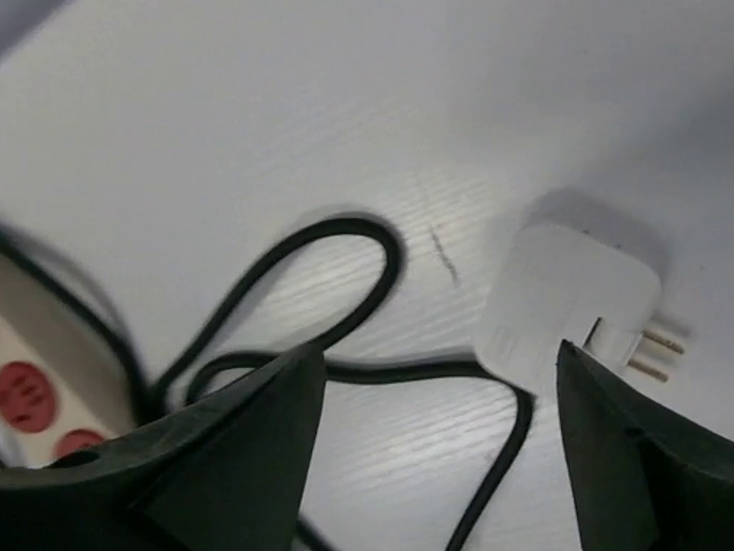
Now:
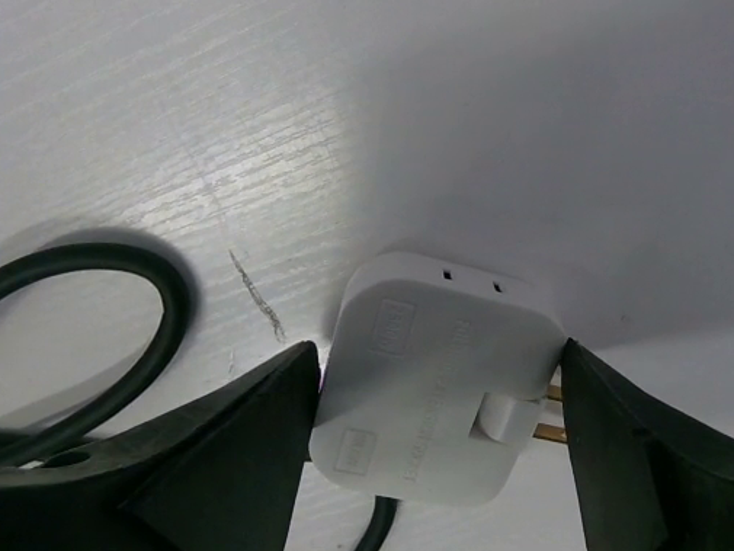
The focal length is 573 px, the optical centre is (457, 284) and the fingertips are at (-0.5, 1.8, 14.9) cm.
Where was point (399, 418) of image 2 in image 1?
[536, 326]
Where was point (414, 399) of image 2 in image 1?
[548, 315]
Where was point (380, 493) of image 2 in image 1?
[519, 385]
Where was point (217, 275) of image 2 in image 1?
[419, 240]
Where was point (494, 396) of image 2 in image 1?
[605, 322]
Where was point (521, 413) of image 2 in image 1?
[621, 341]
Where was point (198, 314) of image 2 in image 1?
[405, 267]
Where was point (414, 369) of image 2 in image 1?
[550, 293]
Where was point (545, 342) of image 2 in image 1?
[647, 289]
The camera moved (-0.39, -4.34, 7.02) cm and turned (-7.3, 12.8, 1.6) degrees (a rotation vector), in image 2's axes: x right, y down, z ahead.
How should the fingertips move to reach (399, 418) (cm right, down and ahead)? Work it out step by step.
Match in image 1: (536, 326)
Lens distortion: small
With the camera's turn undone = (536, 326) rotated by (7.3, -12.8, -1.6) degrees = (407, 252)
Shift in y = 252 − 418 = -166 px
Pixels from centre = 252 − 284 = -32 px
Depth = (focal length × move down − pixels from centre × move ahead) / shift = (573 × (-4.34) − (-32) × 7.02) / (-166) = (-2486.82 − (-224.64)) / (-166) = -2262.18 / (-166) = 13.6 cm
Right of the camera = (x − centre x) × depth / focal length = (399 − 457) × 13.6 / 573 = -1.4 cm
Down from the camera = (y − centre y) × depth / focal length = (418 − 284) × 13.6 / 573 = 3.2 cm
Offset = (right, down, depth) − fingertips = (-1.4, 3.2, 13.6) − (-0.5, 1.8, 14.9) = (-0.9, 1.4, -1.3) cm
Would the fingertips close on that exact spot? yes
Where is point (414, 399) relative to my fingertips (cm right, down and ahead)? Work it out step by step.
Match in image 1: (548, 315)
Lens distortion: small
With the camera's turn undone = (548, 315) rotated by (7.3, -12.8, -1.6) degrees = (419, 241)
Shift in y = 241 − 399 = -158 px
Pixels from centre = 241 − 284 = -43 px
Depth = (focal length × move down − pixels from centre × move ahead) / shift = (573 × (-4.34) − (-43) × 7.02) / (-158) = (-2486.82 − (-301.86)) / (-158) = -2184.96 / (-158) = 13.8 cm
Right of the camera = (x − centre x) × depth / focal length = (414 − 457) × 13.8 / 573 = -1.0 cm
Down from the camera = (y − centre y) × depth / focal length = (399 − 284) × 13.8 / 573 = 2.8 cm
Offset = (right, down, depth) − fingertips = (-1.0, 2.8, 13.8) − (-0.5, 1.8, 14.9) = (-0.5, 1.0, -1.1) cm
Would the fingertips close on that exact spot? yes
